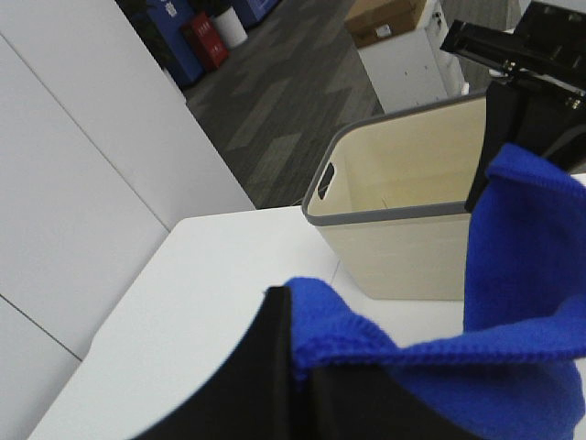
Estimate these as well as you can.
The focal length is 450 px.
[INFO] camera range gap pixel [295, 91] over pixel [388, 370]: 11.6 feet
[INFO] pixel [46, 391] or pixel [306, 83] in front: pixel [46, 391]
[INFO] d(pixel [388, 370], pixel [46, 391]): 3.7 feet
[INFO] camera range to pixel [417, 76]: 7.4 feet
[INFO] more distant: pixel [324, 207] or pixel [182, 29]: pixel [182, 29]
